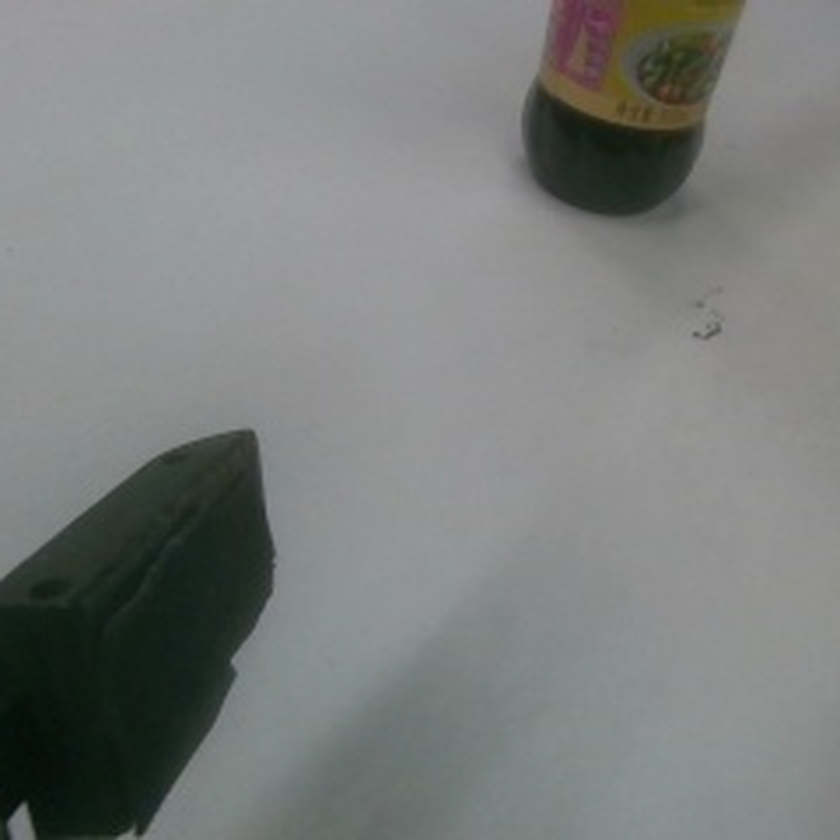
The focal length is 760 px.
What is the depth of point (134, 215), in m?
0.233
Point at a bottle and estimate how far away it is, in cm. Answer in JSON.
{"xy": [635, 50], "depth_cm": 23.0}
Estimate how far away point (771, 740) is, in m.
0.154
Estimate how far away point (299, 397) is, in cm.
19.5
